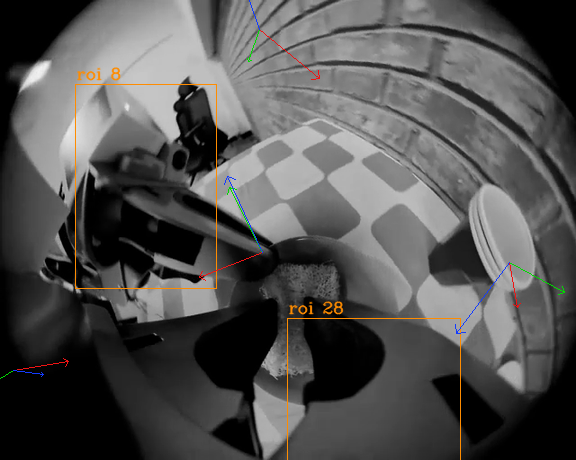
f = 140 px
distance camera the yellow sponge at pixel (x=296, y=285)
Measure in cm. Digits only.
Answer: 11.3
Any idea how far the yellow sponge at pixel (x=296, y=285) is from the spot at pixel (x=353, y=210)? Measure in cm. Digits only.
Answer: 11.1
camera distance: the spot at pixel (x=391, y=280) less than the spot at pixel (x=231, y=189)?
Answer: yes
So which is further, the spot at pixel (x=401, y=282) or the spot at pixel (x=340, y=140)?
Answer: spot at pixel (x=340, y=140)
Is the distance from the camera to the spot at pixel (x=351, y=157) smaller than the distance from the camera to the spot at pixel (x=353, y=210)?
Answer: no
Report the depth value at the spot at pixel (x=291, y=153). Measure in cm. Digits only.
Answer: 24.1
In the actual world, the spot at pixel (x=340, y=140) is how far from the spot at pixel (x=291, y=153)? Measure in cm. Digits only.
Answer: 9.9
